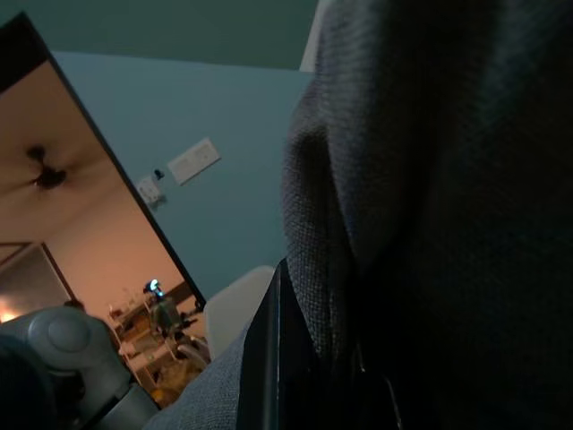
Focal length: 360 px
Q: Is it the case that pixel x=110, y=362 is closer to the camera than the grey fabric located at x=429, y=205? (yes/no)
A: no
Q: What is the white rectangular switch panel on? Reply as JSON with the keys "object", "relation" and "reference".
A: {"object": "white rectangular switch panel", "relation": "on", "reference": "blue wall"}
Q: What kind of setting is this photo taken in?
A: It is a dim indoor room with a doorway into a more warmly lit room.
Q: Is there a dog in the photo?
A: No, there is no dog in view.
Q: Pixel x=115, y=368 or pixel x=434, y=279: which one is farther away from the camera?
A: pixel x=115, y=368
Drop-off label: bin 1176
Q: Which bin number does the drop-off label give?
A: Bin 1176
